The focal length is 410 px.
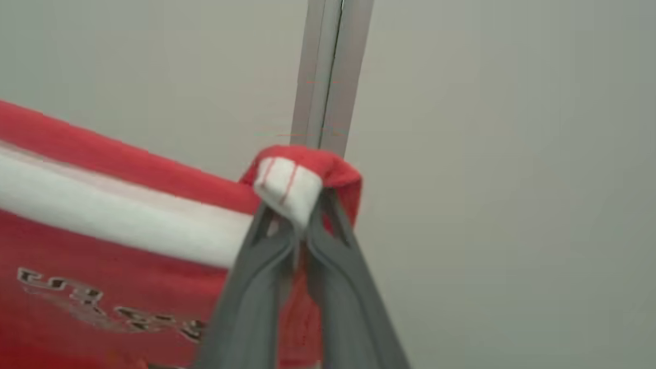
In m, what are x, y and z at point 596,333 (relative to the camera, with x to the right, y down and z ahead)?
(0.311, 0.172, 0.488)

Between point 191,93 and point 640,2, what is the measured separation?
0.472 metres

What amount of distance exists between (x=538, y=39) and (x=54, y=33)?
1.856 feet

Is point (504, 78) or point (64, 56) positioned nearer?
point (504, 78)

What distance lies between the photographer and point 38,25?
486mm

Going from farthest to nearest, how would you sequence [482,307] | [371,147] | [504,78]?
[482,307]
[371,147]
[504,78]

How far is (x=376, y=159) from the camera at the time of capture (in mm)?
467

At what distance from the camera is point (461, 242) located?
0.482m

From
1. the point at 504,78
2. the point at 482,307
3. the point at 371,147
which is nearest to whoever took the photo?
the point at 504,78

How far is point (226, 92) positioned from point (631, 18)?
0.419 meters

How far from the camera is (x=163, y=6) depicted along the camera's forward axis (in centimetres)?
45.0

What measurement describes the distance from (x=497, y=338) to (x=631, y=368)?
15.5 centimetres

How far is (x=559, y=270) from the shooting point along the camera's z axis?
1.546ft

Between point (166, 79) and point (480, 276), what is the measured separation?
446 millimetres

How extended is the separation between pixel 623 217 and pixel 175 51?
531 mm

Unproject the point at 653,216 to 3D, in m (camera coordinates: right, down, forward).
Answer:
(0.339, 0.033, 0.434)

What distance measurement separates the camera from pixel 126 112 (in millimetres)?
503

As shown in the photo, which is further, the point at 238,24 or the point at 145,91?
the point at 145,91

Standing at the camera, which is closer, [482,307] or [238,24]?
[238,24]

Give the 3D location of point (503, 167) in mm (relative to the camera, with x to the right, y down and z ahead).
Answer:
(188, -19, 445)

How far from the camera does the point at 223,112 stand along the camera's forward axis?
1.574ft

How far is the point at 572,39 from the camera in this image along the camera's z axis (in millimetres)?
393

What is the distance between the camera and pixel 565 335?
1.629ft
